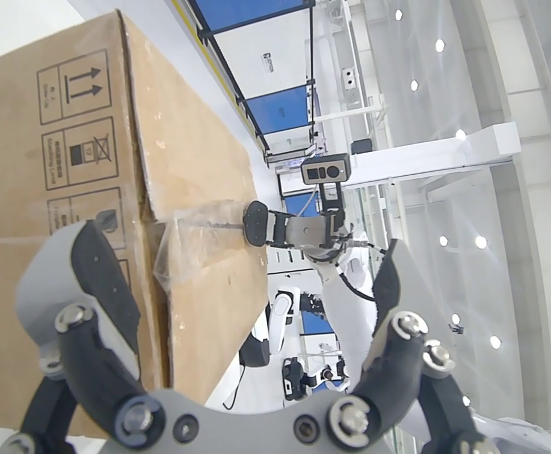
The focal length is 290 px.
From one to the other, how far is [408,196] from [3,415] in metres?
6.83

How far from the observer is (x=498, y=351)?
5070 mm

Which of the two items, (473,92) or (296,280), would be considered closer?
(296,280)

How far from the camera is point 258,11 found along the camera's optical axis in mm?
2492

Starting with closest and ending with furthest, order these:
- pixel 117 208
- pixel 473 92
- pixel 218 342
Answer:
pixel 117 208, pixel 218 342, pixel 473 92

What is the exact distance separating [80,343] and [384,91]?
677.1cm

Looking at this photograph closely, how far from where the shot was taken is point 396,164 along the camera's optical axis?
16.856 ft

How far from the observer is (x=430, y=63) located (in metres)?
5.42

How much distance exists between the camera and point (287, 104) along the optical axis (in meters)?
3.94

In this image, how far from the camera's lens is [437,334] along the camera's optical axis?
8.5 centimetres

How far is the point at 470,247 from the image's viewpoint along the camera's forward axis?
17.839ft

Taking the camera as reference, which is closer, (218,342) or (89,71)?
(89,71)

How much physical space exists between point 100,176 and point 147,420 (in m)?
0.13

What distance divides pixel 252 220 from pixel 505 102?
18.623 ft

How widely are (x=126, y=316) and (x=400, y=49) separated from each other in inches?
281.55

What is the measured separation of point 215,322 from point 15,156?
173 millimetres

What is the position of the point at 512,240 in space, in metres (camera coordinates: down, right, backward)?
(0.219, 3.779, -4.800)

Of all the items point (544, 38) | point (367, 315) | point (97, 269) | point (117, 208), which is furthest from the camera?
point (544, 38)

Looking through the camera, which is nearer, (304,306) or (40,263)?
(40,263)

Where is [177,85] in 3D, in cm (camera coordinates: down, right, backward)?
(-10.5, -7.2, -20.4)

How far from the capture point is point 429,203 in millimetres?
6165

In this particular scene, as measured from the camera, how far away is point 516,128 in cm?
437.5

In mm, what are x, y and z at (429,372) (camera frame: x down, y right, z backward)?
(39, 41, -80)
